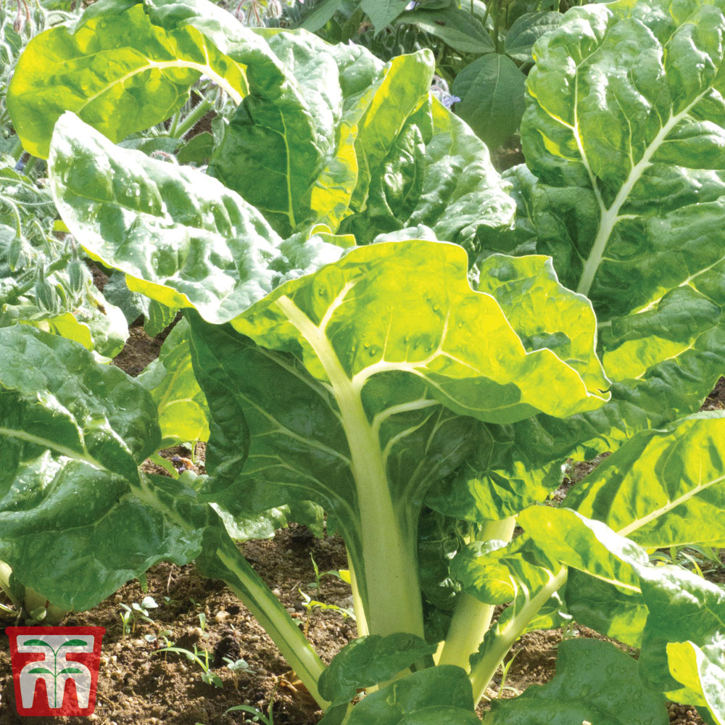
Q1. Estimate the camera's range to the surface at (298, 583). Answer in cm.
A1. 97.7

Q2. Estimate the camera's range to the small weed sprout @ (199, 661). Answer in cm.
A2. 84.6

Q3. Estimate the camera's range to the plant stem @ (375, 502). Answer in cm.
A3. 78.8

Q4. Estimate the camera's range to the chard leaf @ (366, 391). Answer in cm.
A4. 74.8

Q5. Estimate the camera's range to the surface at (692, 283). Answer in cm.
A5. 81.1

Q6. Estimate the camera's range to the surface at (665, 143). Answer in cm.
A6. 83.0

